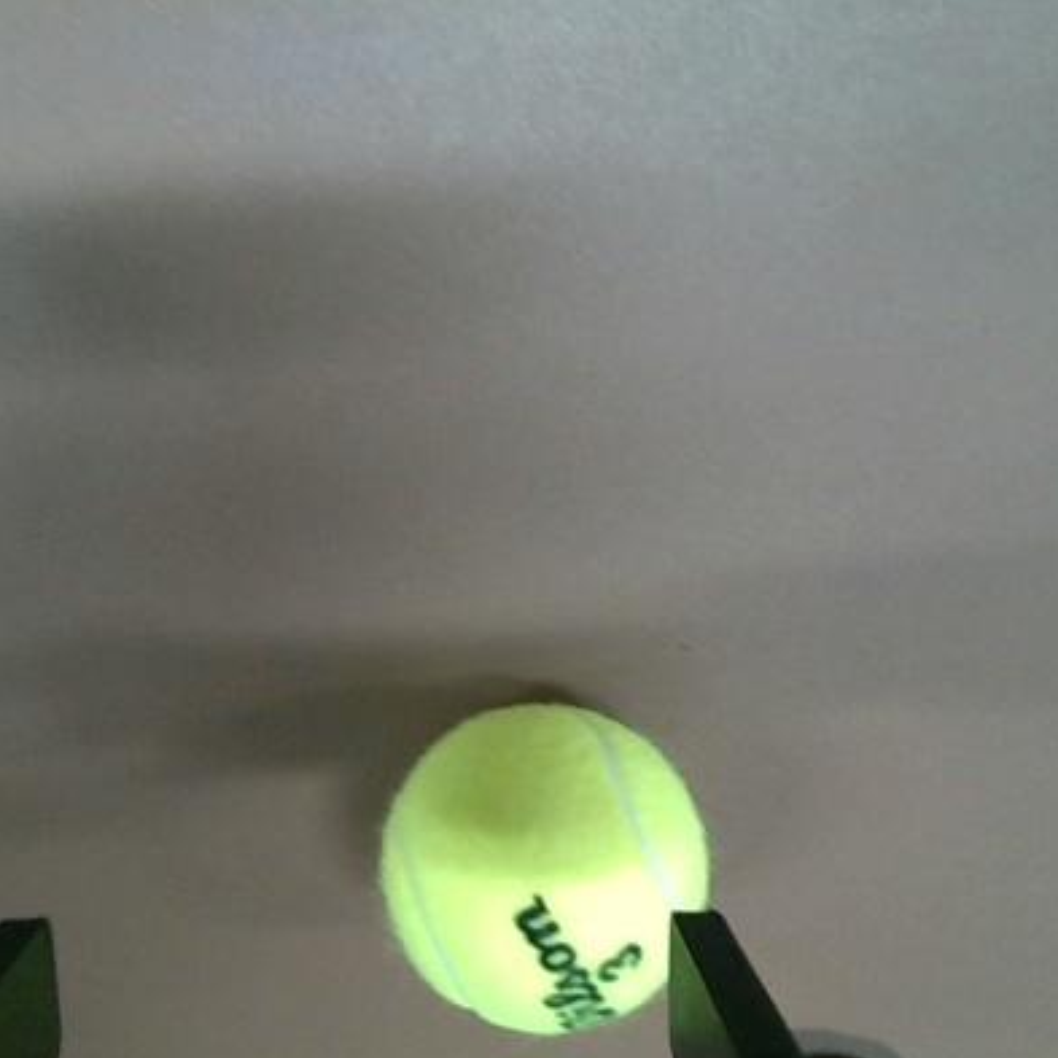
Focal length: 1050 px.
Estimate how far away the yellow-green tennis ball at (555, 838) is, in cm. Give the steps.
True span ~ 6.4 cm
Endpoints: (470, 1008), (614, 721)
Apparent span = sqrt((614 - 470)**2 + (1008 - 721)**2) = 321 px
Distance from the camera = focal length * true span / apparent span = 1050 * 6.4 / 321 = 20.9 cm
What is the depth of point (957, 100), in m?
0.196
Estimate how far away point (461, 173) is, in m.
0.200
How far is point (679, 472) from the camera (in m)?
0.223
